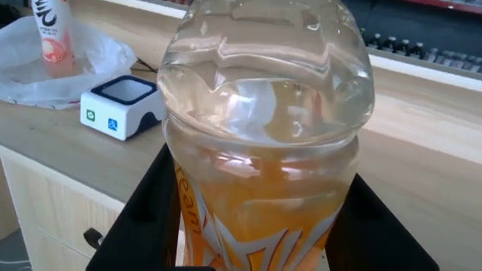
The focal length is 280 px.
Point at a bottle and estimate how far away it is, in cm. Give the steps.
Location: (53, 16)
Edges: (42, 40), (70, 34)
Apparent span = sqrt((70 - 42)**2 + (40 - 34)**2) = 29 px
Actual span ~ 5.9 cm
Depth = focal length * actual span / apparent span = 280 * 5.9 / 29 = 57.0 cm
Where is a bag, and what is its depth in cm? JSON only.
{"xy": [5, 75], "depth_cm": 58.2}
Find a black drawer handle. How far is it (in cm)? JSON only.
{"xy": [93, 237], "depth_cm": 36.1}
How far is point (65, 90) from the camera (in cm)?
50.7
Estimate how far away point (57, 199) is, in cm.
36.3
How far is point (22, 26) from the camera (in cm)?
59.5
